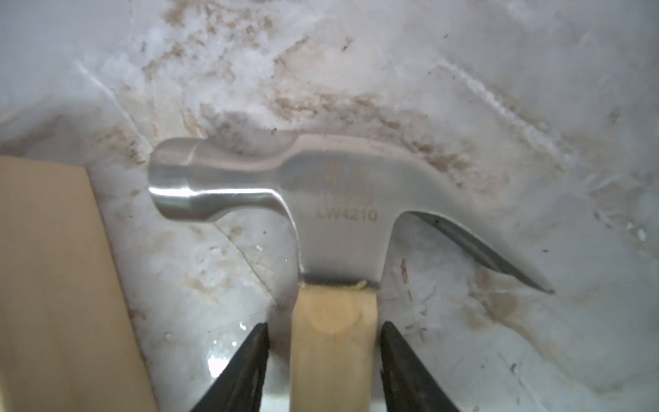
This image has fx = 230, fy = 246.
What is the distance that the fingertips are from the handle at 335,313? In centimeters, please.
3.1

